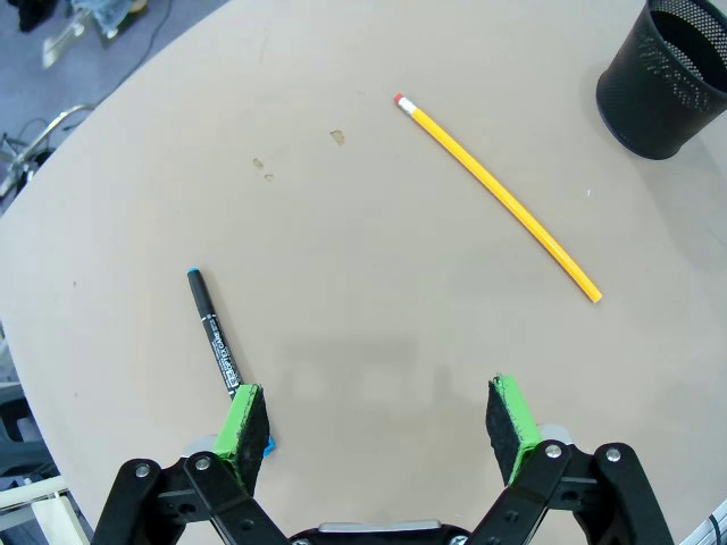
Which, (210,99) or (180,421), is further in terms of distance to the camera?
(210,99)

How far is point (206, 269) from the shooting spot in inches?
10.57

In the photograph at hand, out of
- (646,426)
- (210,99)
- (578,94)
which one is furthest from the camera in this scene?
(210,99)

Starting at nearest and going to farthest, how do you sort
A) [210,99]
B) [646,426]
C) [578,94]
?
[646,426]
[578,94]
[210,99]

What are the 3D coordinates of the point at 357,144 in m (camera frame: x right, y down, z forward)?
(-0.004, -0.088, 0.263)

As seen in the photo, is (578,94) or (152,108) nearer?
(578,94)

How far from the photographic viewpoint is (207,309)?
0.841ft

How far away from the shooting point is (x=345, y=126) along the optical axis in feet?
0.872

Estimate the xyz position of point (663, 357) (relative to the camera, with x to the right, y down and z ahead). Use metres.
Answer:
(0.199, 0.052, 0.217)

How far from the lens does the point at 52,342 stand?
0.283m

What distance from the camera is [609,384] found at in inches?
8.74

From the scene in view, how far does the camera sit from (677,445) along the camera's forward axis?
0.208 m

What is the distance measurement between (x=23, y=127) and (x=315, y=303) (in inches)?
90.72

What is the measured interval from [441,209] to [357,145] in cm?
7.0

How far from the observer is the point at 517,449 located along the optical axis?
0.332ft

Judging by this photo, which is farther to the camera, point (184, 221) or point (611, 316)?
point (184, 221)

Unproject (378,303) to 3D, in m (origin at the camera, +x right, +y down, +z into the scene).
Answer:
(0.010, 0.015, 0.249)

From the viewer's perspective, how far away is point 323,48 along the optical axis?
0.276 metres

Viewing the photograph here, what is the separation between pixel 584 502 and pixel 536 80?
0.266 metres

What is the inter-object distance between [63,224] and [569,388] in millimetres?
416

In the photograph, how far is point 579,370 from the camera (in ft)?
0.742

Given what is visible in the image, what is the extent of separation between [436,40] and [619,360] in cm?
25.5

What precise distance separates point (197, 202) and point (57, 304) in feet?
0.541
